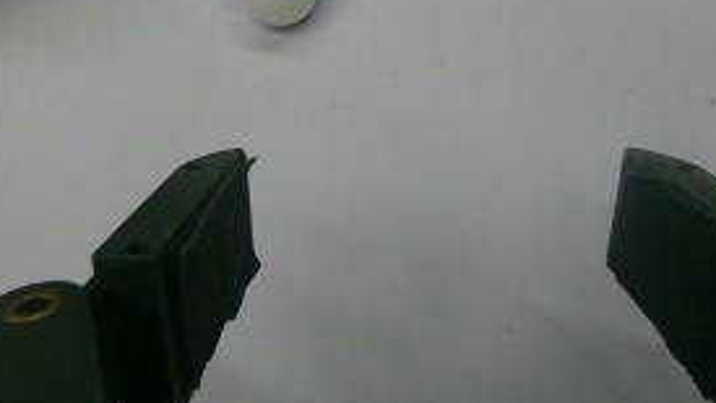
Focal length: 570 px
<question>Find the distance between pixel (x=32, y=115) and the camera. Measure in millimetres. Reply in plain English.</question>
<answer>The camera is separated from pixel (x=32, y=115) by 204 millimetres.</answer>
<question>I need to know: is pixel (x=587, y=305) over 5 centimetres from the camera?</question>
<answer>Yes.</answer>
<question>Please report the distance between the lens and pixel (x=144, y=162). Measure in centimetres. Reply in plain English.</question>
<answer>Measured from the camera, pixel (x=144, y=162) is 17.5 centimetres away.</answer>
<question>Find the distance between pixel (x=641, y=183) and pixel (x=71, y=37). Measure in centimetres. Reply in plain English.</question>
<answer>The 3D distance between pixel (x=641, y=183) and pixel (x=71, y=37) comes to 22.4 centimetres.</answer>
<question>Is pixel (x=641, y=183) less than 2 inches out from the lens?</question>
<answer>No.</answer>
